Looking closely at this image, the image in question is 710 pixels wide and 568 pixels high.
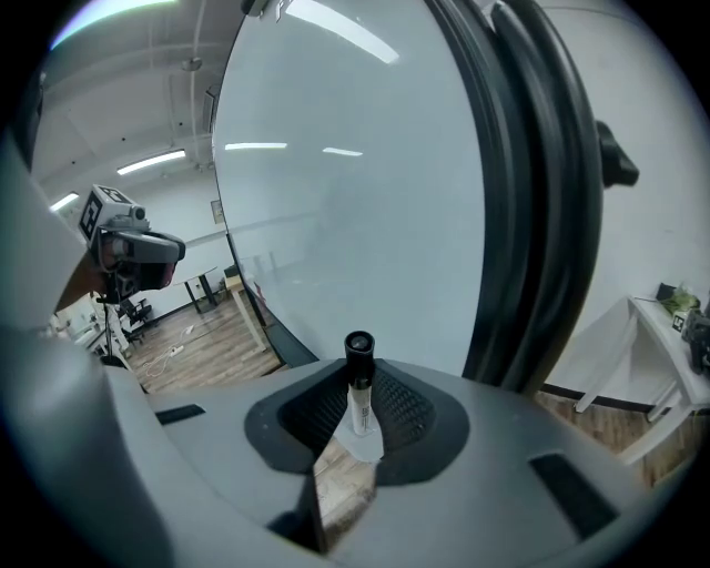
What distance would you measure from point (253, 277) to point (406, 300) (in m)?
0.60

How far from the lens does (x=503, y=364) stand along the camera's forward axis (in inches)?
2.47

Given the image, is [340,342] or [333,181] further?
[340,342]

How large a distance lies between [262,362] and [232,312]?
1601 millimetres

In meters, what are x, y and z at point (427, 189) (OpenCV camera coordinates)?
(0.032, -0.042, 0.069)

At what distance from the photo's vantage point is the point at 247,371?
4.296 ft

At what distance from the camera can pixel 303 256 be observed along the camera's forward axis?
0.607 ft

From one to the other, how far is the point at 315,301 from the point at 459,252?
0.17 meters

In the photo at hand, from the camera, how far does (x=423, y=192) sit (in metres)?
0.07

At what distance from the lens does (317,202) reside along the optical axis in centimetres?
13.0

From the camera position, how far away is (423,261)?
0.09 m

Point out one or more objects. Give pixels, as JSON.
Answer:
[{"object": "marker", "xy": [358, 353]}]

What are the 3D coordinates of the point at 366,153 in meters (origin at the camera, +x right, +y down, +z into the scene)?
(0.005, -0.072, 0.083)

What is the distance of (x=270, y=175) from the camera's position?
17.9 cm

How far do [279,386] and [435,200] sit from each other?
0.362 ft

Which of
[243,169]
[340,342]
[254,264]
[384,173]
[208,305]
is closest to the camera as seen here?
[384,173]

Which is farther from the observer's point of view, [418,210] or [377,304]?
[377,304]

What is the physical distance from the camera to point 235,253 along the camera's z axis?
0.82 meters
